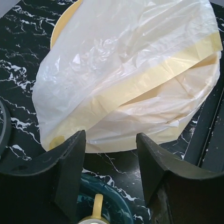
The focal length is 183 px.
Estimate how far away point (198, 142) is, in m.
0.454
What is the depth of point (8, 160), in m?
0.422
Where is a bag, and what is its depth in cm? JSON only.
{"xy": [126, 61], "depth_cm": 21.5}
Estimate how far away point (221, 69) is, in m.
0.547
